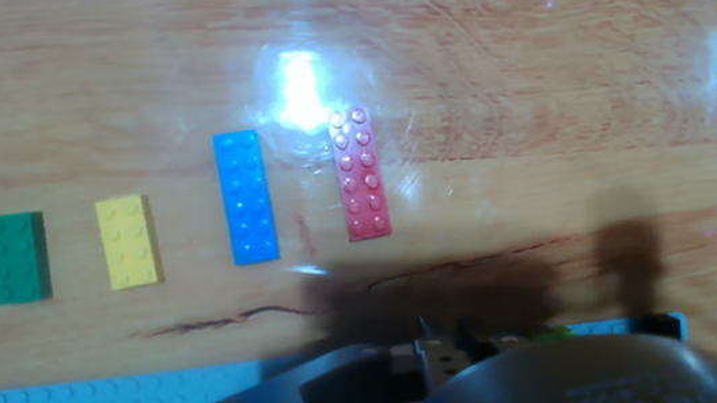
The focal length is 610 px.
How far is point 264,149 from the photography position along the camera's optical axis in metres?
0.23

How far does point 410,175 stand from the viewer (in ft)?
0.77

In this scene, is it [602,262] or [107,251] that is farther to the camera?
[602,262]

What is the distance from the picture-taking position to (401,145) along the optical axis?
235 mm

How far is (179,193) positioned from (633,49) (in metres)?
0.18

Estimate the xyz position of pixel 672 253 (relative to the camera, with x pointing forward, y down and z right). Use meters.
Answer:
(0.242, 0.020, 0.123)

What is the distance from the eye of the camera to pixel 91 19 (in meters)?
0.23

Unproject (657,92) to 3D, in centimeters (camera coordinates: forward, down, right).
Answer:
(24.0, -4.2, 11.6)

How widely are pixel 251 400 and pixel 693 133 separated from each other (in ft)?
0.68

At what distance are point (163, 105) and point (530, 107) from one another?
0.14 metres

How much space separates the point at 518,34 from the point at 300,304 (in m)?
0.13

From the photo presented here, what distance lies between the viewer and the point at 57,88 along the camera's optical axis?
22.7cm

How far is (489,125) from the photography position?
9.33 inches

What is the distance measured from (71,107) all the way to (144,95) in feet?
0.09

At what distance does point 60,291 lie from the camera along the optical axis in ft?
0.75

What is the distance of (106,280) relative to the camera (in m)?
0.23

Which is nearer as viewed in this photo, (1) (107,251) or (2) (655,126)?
(1) (107,251)

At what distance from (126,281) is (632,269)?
191mm

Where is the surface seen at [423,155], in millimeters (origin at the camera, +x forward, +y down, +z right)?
(236, -18, 25)

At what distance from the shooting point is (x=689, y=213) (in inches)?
9.54
